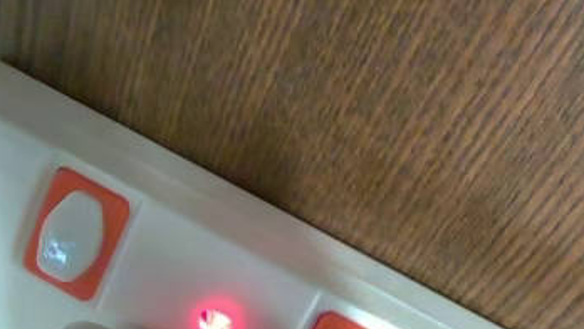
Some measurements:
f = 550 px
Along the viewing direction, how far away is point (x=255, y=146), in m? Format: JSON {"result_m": 0.110}
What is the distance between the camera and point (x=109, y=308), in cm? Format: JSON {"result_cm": 10.2}
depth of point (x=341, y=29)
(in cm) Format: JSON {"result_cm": 9.7}
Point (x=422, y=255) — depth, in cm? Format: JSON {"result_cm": 10.7}
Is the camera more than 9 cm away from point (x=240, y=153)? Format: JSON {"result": true}
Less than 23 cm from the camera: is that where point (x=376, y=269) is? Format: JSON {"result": true}
